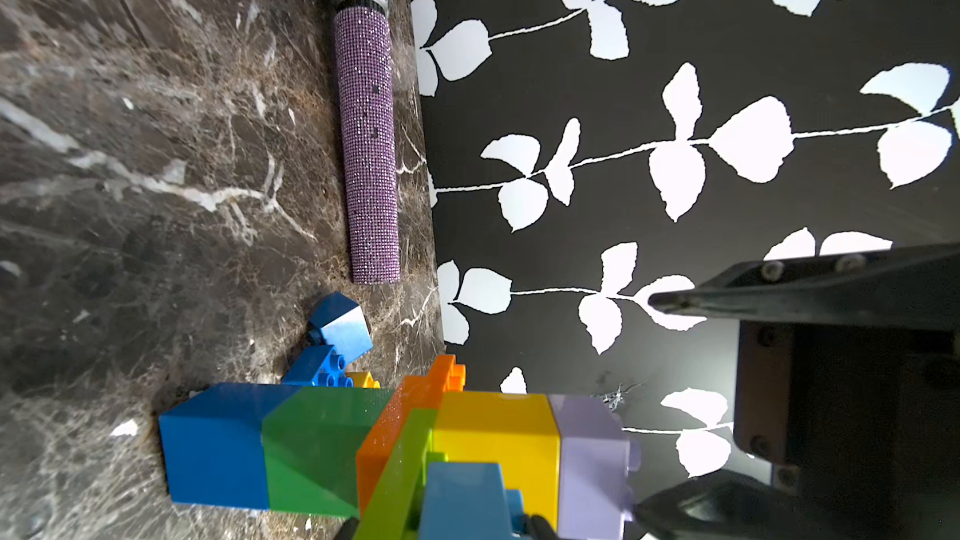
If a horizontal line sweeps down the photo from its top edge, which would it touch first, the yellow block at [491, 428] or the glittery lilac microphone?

the glittery lilac microphone

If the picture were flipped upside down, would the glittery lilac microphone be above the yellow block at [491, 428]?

no

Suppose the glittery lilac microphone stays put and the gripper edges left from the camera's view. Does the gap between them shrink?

yes

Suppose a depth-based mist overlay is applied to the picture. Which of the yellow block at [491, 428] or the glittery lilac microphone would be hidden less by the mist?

the yellow block

